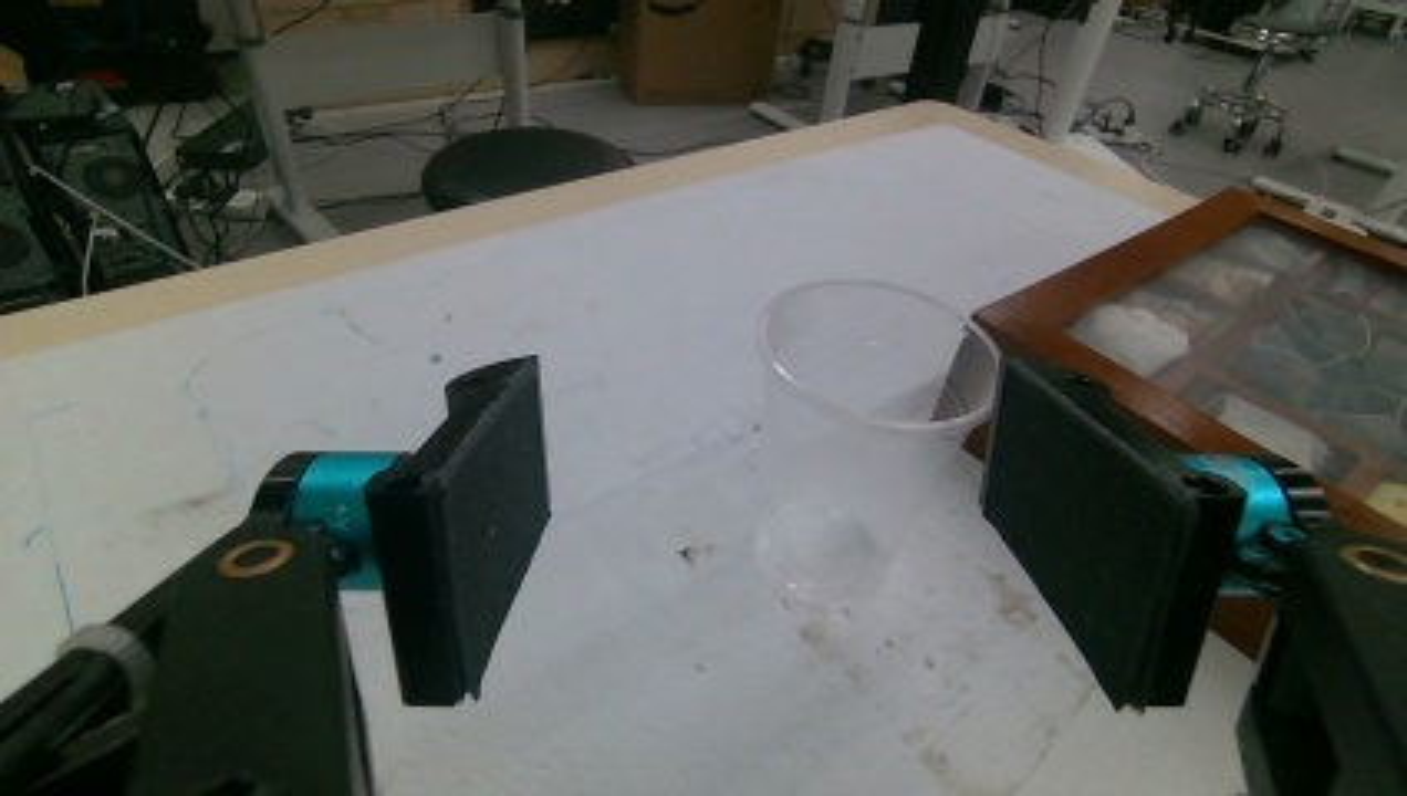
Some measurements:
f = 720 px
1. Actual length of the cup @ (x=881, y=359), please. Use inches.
It's about 4.0 in long.
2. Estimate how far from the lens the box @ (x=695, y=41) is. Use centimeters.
244.6 cm from the camera.
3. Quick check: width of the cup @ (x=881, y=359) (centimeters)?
Around 5.6 cm, I'd say.
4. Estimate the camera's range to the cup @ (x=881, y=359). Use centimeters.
Maybe 23.9 cm.
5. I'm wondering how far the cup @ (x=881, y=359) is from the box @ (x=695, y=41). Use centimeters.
Roughly 251.5 cm.
